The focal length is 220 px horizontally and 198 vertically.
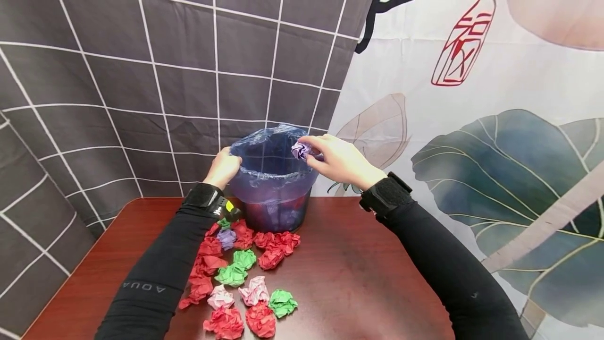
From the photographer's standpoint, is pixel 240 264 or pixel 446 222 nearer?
pixel 240 264

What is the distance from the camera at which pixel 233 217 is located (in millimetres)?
442

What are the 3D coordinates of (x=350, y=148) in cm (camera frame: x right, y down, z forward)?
(9.6, -4.4, 41.3)

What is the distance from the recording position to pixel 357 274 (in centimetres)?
56.2

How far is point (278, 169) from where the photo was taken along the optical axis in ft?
2.300

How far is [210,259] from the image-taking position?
1.688 ft

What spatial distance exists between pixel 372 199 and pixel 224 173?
0.285 meters

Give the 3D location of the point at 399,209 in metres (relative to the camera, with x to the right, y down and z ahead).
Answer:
(0.157, 0.069, 0.346)

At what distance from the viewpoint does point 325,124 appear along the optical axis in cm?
63.4

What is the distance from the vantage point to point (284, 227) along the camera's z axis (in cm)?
61.9

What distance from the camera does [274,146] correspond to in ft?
2.147

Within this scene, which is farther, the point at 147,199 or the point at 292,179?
the point at 147,199

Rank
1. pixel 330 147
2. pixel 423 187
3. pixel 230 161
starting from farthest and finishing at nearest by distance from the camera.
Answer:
pixel 423 187
pixel 230 161
pixel 330 147

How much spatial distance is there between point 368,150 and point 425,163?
0.760 feet

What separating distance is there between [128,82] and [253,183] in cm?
35.6

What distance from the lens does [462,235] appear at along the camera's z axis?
2.218 feet

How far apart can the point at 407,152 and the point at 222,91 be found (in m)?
0.586

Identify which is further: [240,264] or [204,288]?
[240,264]

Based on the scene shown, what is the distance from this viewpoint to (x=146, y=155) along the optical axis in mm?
609

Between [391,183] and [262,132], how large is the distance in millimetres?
391

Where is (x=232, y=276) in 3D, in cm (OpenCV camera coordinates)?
(-15.1, 26.6, 50.0)

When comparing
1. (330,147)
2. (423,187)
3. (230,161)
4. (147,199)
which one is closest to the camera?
(330,147)

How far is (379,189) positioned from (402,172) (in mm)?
471
